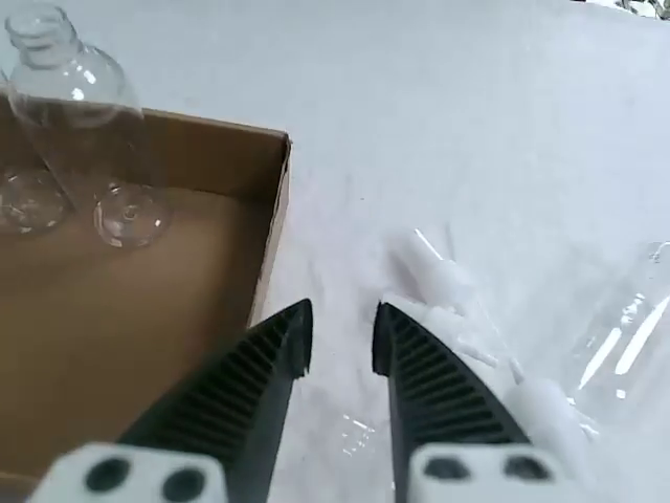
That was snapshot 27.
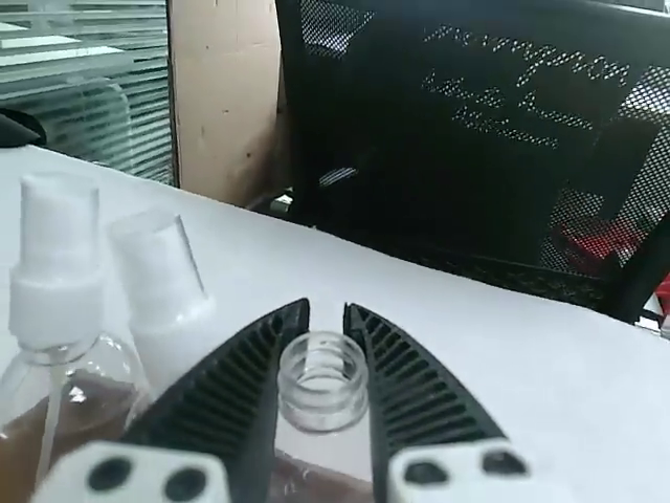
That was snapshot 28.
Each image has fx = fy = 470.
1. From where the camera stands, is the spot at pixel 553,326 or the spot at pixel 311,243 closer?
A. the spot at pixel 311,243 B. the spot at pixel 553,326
B.
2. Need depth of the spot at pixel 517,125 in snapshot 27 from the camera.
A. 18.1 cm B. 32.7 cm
B.
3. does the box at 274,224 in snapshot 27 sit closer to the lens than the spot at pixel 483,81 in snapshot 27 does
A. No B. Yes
B.
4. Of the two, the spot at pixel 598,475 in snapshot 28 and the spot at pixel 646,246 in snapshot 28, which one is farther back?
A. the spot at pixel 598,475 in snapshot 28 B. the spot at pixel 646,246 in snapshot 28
B.
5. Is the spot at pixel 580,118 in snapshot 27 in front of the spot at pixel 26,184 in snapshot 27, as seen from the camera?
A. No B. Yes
A.
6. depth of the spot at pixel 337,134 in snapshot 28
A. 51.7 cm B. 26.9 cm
A.
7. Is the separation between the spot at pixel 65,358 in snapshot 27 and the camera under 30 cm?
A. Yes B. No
A.
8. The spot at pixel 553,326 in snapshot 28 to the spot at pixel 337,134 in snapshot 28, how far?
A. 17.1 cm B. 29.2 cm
B.
